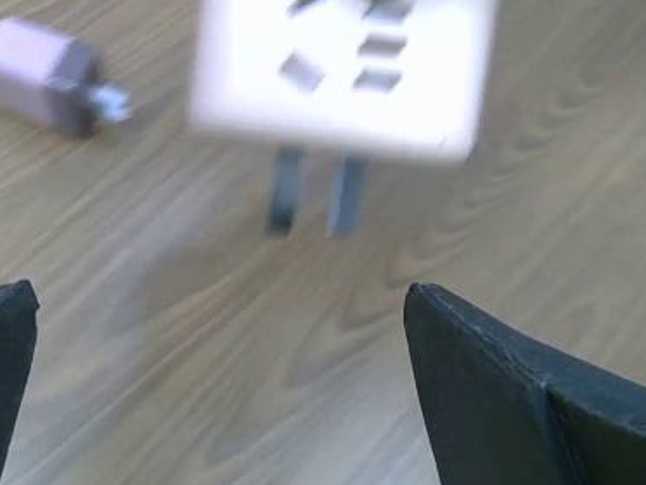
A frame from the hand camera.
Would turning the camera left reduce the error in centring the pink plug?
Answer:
yes
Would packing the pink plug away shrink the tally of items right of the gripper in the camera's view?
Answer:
no
